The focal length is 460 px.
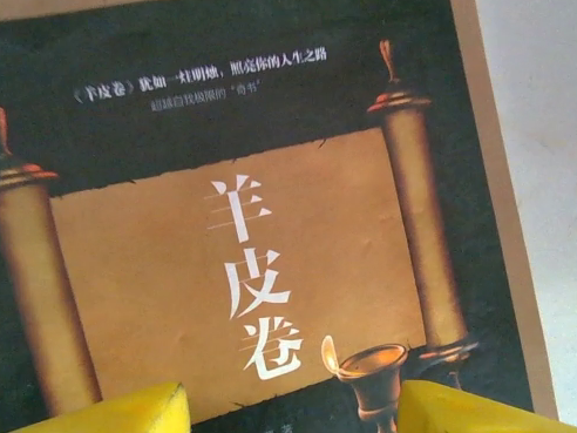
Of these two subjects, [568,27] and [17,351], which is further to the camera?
[568,27]

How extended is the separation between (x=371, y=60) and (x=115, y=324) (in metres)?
0.087

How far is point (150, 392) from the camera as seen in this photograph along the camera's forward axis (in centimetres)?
8.3

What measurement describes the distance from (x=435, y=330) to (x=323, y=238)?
4.0 centimetres

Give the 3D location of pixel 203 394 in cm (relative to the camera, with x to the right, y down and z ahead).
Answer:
(-2.0, 4.1, 10.5)

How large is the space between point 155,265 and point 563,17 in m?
0.155

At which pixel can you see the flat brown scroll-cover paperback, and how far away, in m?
(250, 245), 0.108 m

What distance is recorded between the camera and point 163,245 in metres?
0.102

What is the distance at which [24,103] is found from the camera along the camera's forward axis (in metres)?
0.096

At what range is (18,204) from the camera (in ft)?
0.314

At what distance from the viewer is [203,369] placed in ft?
0.343

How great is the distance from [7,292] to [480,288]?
0.377 feet

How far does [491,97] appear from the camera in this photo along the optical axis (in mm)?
125

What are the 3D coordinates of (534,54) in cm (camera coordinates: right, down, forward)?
(8.1, -5.3, 15.3)

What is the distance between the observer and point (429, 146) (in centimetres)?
12.1

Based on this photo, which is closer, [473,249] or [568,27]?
[473,249]

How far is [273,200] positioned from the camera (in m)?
0.110

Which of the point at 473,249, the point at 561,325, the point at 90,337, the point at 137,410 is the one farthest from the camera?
the point at 561,325
